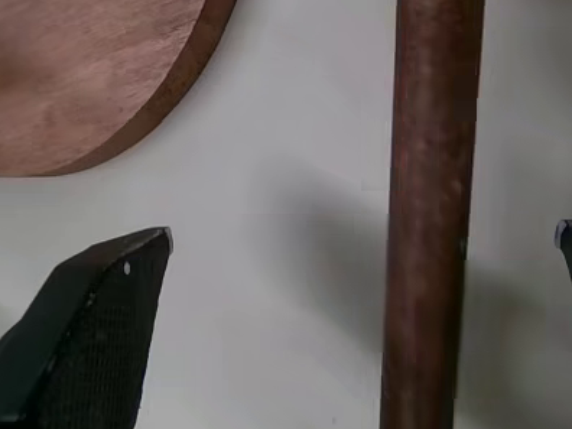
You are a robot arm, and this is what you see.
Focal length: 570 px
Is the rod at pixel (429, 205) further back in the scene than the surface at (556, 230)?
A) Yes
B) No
B)
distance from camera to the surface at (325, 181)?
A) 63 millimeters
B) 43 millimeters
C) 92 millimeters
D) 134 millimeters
D)
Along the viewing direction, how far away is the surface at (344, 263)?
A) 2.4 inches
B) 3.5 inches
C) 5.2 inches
C)
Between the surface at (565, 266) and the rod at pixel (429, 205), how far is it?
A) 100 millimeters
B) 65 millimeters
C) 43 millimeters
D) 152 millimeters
C)
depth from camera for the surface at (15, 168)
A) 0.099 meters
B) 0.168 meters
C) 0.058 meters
B)
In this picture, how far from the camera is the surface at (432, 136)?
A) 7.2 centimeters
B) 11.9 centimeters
A)
